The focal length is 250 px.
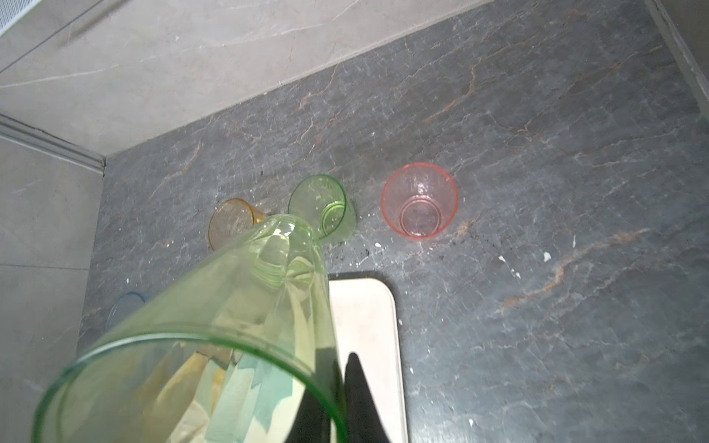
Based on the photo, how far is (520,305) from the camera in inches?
11.86

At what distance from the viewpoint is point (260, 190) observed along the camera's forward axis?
47.5 centimetres

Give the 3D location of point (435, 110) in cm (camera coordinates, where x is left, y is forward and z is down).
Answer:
(-15.2, 39.0, -16.4)

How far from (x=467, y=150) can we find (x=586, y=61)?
181mm

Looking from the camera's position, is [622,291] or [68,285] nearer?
[622,291]

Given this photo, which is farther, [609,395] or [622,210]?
[622,210]

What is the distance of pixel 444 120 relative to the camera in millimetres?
382

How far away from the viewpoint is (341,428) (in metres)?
0.060

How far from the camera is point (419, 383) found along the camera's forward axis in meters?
0.319

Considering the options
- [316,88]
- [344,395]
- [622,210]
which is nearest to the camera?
[344,395]

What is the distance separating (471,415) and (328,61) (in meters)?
0.571

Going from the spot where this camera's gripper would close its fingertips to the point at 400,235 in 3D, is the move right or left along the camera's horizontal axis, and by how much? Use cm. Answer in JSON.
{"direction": "right", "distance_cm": 9.2}

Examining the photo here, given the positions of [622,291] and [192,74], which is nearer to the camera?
[622,291]

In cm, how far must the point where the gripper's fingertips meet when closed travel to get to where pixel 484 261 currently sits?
29.9

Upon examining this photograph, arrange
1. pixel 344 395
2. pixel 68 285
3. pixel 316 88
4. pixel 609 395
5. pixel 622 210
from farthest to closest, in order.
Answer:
pixel 68 285, pixel 316 88, pixel 622 210, pixel 609 395, pixel 344 395

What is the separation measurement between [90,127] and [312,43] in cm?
58.7

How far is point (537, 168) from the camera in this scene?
0.326 meters

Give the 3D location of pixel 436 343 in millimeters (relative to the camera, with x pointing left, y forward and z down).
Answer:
(-128, 322, 149)

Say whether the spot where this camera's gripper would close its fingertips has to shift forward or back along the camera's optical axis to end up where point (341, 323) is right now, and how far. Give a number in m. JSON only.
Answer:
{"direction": "forward", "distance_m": 0.272}

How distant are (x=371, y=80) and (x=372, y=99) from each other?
3.7cm

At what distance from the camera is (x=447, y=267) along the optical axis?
33.7 centimetres

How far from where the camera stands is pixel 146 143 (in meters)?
0.635

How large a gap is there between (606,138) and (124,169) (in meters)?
0.949

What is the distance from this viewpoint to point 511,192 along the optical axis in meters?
0.330

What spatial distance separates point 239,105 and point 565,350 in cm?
65.9

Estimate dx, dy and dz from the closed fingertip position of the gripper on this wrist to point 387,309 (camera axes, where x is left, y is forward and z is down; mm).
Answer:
(-69, 253, 64)

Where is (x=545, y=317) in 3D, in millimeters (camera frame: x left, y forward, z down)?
(-244, 291, 105)
